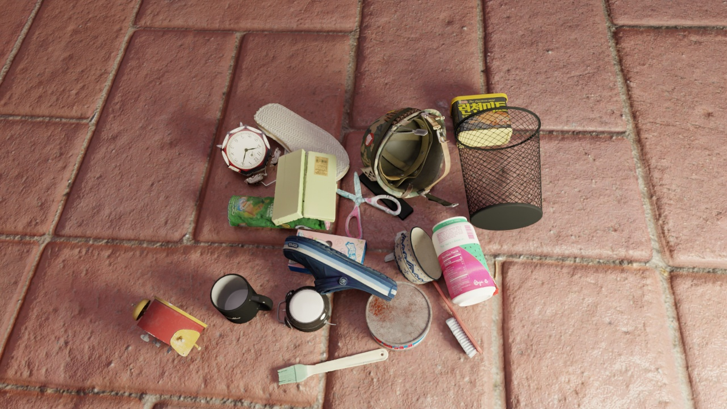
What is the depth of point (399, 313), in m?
1.01
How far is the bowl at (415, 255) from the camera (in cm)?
105.6
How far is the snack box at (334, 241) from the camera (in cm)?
110.9
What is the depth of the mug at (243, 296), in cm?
104.5
